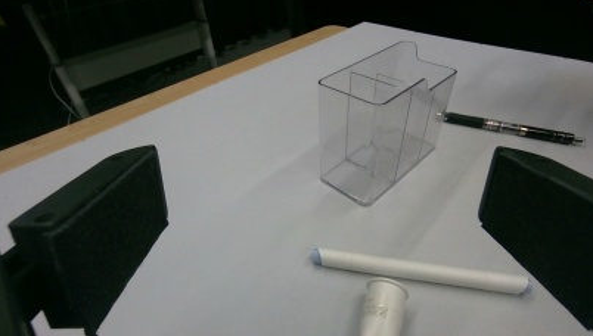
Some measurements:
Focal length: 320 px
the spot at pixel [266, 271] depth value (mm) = 242
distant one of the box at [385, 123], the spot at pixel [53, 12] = spot at pixel [53, 12]
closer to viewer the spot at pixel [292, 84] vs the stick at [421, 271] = stick at [421, 271]
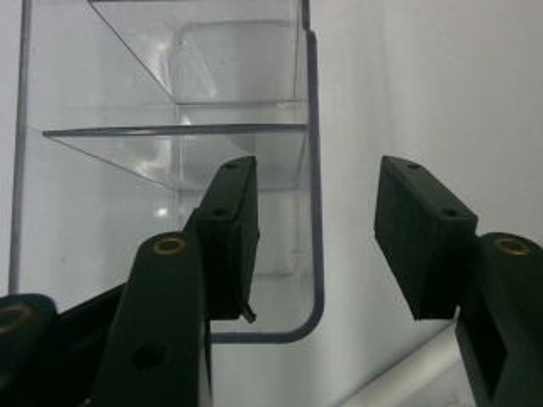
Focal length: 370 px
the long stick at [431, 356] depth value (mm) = 165
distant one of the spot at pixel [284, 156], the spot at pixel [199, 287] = spot at pixel [284, 156]
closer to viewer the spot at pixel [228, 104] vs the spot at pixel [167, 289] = spot at pixel [167, 289]
